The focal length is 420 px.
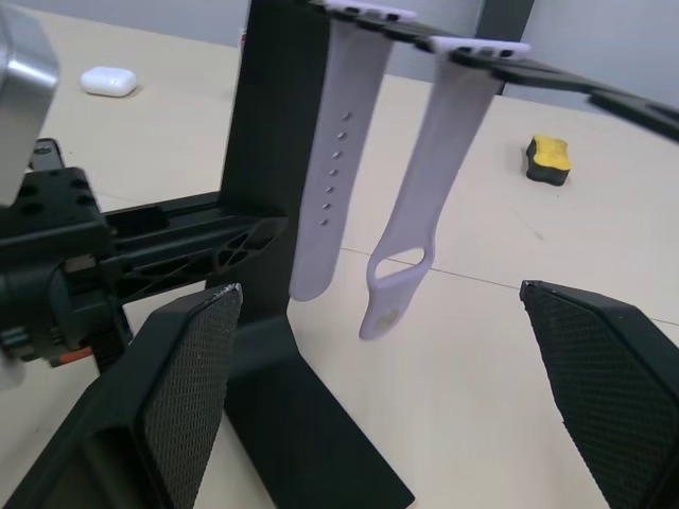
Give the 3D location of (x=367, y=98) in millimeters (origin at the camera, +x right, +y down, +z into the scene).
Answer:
(9, -47, 127)

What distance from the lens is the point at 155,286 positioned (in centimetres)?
14.1

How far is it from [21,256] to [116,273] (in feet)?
0.080

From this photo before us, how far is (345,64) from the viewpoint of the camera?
4.72 inches

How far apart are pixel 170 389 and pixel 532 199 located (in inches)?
15.96

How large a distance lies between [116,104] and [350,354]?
1.338ft

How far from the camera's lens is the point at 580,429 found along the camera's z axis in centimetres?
7.9

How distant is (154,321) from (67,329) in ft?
0.208

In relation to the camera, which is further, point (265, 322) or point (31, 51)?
point (265, 322)

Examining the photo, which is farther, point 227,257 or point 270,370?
point 270,370

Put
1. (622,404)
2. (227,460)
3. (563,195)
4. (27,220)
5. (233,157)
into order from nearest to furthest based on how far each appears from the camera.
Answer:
(622,404) < (27,220) < (233,157) < (227,460) < (563,195)

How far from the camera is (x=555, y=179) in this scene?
42.5 cm

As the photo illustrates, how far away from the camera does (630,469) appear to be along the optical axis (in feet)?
0.214

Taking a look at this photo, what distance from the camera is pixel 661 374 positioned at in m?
0.061

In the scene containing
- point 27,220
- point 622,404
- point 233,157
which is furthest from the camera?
point 233,157

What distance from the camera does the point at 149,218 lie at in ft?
0.471

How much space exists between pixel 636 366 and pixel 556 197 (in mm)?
391

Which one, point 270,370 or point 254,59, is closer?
point 254,59

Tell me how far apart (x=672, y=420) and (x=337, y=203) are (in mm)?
109

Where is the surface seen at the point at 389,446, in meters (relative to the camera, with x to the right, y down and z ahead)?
(0.025, 0.095, 0.202)

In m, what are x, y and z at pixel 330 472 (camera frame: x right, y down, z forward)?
(-0.004, 0.099, 0.186)

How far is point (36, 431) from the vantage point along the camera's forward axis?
0.634 feet

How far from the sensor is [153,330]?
0.071 meters
